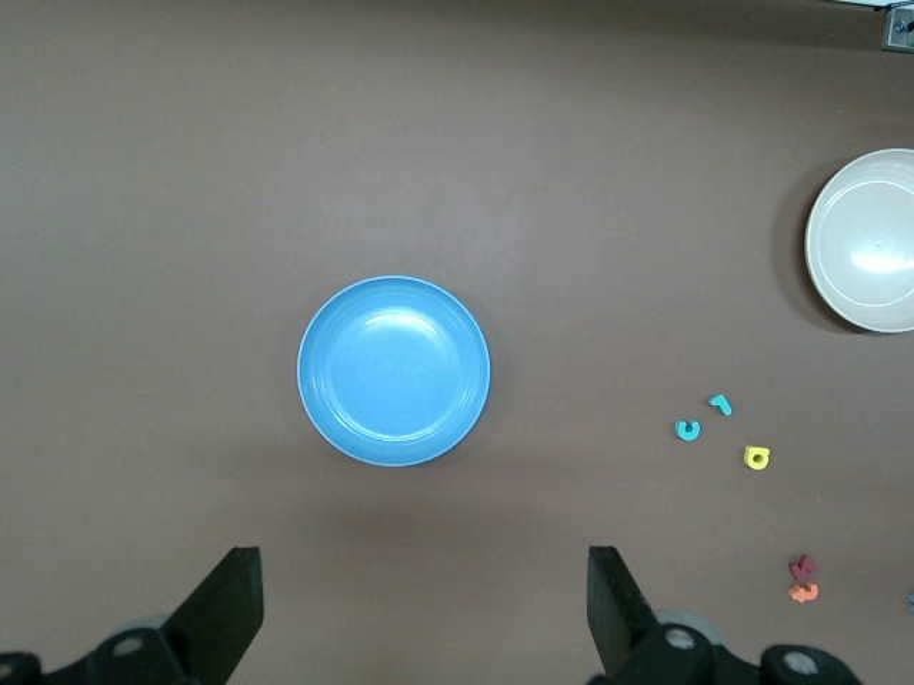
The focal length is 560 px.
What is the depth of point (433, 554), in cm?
60.8
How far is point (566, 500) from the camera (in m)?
0.613
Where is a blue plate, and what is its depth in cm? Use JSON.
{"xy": [394, 353], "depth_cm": 58.8}
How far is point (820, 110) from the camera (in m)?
0.608
